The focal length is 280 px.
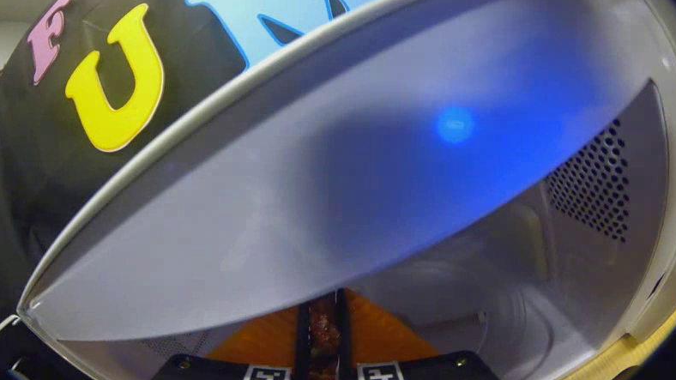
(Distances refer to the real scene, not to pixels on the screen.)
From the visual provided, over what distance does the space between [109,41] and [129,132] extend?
0.896ft

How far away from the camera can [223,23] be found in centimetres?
38.3

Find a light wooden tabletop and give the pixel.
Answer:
(589, 378)

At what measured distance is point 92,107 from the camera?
40.8 cm

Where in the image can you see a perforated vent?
(594,182)

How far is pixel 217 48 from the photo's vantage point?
0.395m

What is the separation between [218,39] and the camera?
391 millimetres

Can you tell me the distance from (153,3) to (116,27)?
112mm

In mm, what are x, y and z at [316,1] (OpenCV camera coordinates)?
(-31, -368, 376)

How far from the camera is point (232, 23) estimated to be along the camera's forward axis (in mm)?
383

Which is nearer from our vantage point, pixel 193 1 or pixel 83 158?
pixel 193 1

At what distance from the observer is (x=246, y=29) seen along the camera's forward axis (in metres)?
0.388

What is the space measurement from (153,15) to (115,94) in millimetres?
206

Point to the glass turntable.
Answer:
[513, 328]

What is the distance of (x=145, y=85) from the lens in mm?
405

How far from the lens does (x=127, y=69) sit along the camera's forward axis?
39.5 cm

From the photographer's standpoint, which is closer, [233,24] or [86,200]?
[233,24]

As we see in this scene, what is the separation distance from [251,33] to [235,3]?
9.0 cm

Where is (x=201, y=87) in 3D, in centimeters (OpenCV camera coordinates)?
(-23.3, -20.0, 41.2)
